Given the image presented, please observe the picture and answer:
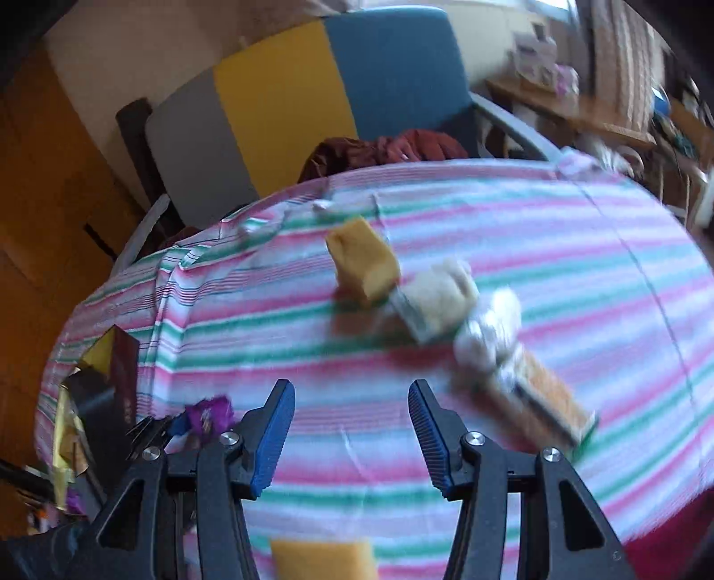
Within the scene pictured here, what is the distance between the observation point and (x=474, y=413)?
7.48 inches

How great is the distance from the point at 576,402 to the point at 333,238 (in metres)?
0.244

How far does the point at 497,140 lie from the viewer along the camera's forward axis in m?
0.879

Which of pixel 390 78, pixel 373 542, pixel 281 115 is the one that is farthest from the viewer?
pixel 281 115

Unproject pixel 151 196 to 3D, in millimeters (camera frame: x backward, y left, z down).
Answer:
(-890, 875, -506)

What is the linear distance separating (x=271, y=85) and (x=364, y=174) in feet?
1.912

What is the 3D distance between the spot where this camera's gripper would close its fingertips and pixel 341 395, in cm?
10.5

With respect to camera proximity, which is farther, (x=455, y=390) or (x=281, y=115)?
(x=281, y=115)

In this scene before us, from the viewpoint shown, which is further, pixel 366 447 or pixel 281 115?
pixel 281 115

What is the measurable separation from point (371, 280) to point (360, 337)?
0.191ft

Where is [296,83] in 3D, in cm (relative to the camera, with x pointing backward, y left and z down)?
(-58.2, 15.7, -66.7)

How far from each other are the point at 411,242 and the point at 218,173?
32.41 inches

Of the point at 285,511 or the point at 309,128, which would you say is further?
the point at 309,128

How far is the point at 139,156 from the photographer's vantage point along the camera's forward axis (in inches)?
29.67

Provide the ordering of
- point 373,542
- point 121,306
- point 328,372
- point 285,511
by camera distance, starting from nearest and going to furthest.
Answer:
point 373,542 → point 285,511 → point 328,372 → point 121,306

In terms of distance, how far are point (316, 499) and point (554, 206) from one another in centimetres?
43.8

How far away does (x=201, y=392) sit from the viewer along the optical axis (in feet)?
0.853

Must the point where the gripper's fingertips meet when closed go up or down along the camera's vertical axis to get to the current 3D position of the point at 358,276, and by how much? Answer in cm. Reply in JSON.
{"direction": "up", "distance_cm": 6.5}

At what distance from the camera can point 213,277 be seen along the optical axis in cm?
36.3

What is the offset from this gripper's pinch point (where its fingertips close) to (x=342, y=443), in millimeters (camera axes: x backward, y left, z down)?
(-74, 8, 70)

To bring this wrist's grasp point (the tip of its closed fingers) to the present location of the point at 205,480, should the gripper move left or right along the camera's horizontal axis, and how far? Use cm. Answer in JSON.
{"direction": "left", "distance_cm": 3.9}

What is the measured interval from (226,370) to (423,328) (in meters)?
0.204

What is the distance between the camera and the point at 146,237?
2.422 feet

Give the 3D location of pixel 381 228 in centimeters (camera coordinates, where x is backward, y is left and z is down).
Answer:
(-32.7, -3.9, -10.3)

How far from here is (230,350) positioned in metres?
0.282

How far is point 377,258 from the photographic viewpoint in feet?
0.704

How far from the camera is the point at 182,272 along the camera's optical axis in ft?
1.275
